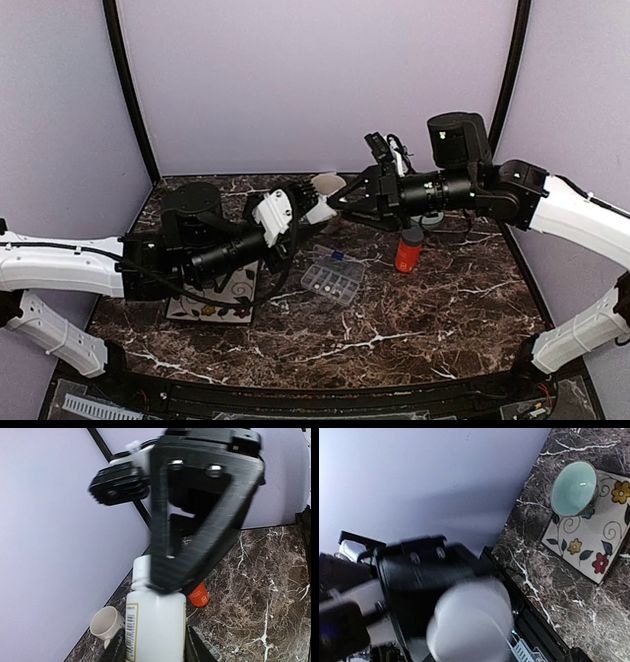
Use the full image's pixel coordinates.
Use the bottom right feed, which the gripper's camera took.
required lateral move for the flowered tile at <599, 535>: right
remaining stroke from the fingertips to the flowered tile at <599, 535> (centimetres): 34
